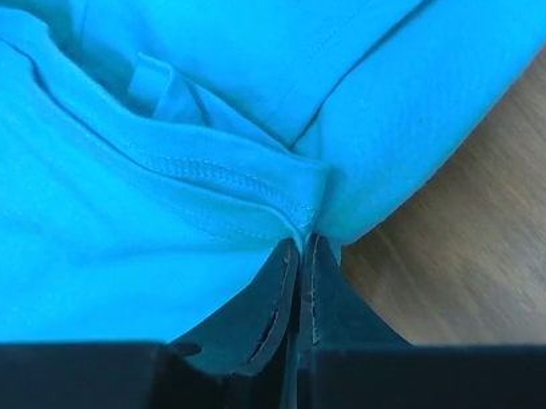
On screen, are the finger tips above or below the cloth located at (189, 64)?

Below.

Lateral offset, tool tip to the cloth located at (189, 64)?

Left by 44mm.

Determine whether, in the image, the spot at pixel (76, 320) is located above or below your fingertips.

Below.

